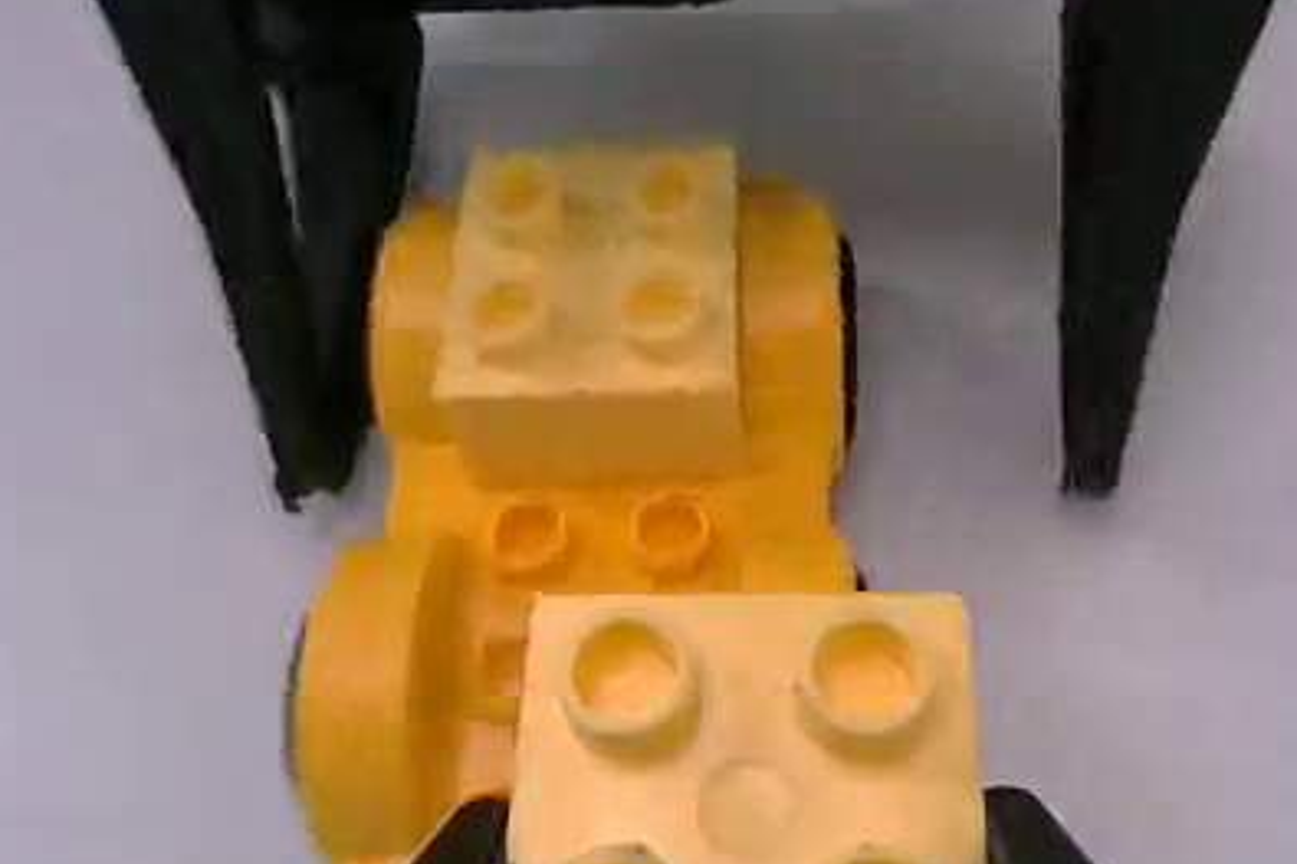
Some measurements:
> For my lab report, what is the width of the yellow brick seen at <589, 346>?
About 33 mm, judging by the image.
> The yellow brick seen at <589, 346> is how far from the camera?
Depth: 142 mm.
